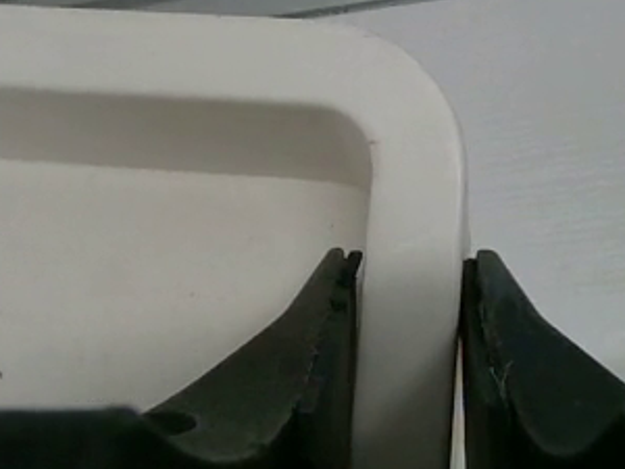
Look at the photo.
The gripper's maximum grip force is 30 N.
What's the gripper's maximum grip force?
30 N
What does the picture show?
A dark two-fingered gripper is closed around the rim of a white tray with a rounded corner, on a pale surface.
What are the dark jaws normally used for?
Gripping and holding things
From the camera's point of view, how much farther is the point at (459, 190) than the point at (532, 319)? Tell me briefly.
0.9 inches behind.
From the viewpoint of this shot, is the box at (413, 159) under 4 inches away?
no
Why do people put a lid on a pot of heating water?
A lid keeps heat in, so the water boils sooner.
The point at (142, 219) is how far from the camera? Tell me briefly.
About 6.8 inches.
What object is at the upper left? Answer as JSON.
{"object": "white tray"}
